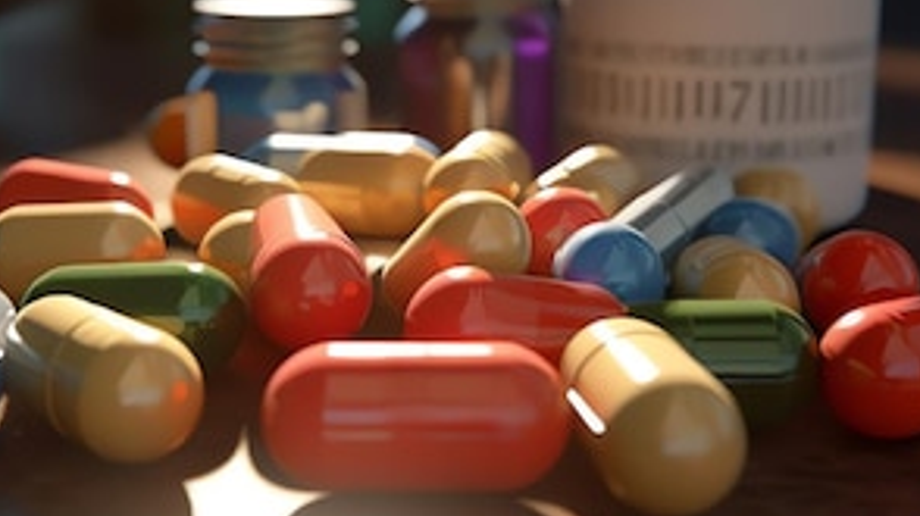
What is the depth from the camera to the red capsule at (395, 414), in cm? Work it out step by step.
Opposite edges: (261, 414), (571, 414)
Actual size across the line of sight ≈ 3.0 cm
Size in pixels = 571 - 261 = 310 px
Focal length ≈ 1830 px
Distance from the camera = focal length · actual size / size in pixels = 1830 · 3.0 / 310 = 17.7 cm
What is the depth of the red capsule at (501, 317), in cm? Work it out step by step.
Opposite edges: (425, 282), (622, 314)
Actual size across the line of sight ≈ 2.3 cm
Size in pixels = √((622 - 425)² + (314 - 282)²) = 200 px
Distance from the camera = focal length · actual size / size in pixels = 1830 · 2.3 / 200 = 21.0 cm
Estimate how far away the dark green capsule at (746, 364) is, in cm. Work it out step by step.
Opposite edges: (668, 300), (788, 417)
Actual size across the line of sight ≈ 1.8 cm
Size in pixels = √((788 - 668)² + (417 - 300)²) = 168 px
Distance from the camera = focal length · actual size / size in pixels = 1830 · 1.8 / 168 = 19.6 cm
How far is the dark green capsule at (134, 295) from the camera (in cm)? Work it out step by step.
Opposite edges: (41, 275), (236, 351)
Actual size across the line of sight ≈ 2.4 cm
Size in pixels = √((236 - 41)² + (351 - 275)²) = 209 px
Distance from the camera = focal length · actual size / size in pixels = 1830 · 2.4 / 209 = 21.0 cm
